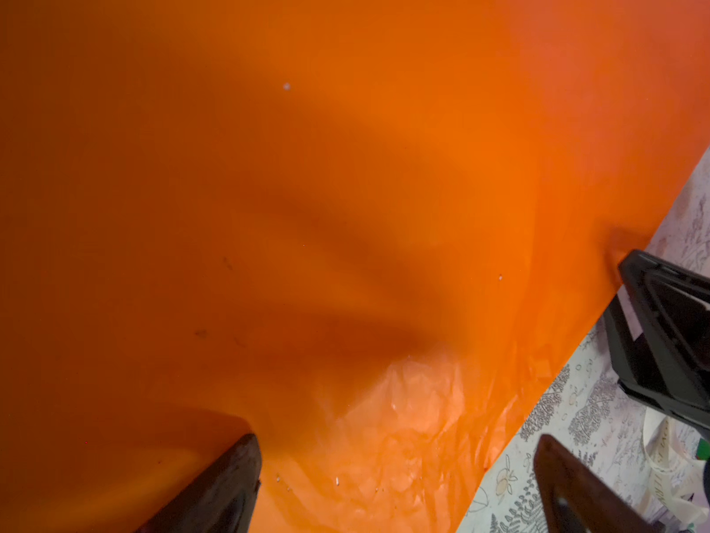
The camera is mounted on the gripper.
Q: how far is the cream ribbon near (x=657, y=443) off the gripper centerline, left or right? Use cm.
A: Approximately 31.3 centimeters to the right.
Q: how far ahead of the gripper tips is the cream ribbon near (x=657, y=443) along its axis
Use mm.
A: Roughly 170 millimeters.
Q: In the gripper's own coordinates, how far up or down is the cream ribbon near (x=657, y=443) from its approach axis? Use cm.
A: It's 23.5 centimeters down.
